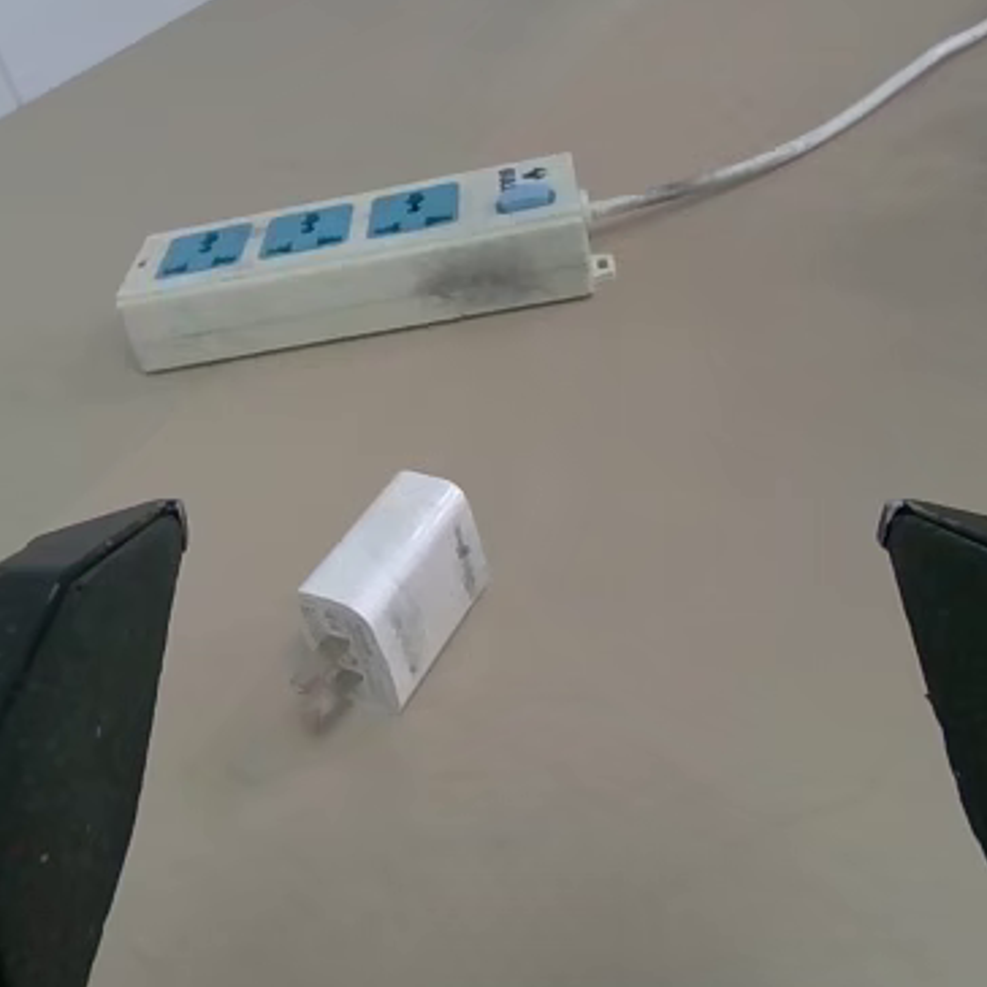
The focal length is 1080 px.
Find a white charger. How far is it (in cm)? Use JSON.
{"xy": [394, 587], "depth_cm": 23.8}
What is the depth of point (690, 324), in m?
0.346
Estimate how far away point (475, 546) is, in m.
0.263
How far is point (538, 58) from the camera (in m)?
0.540
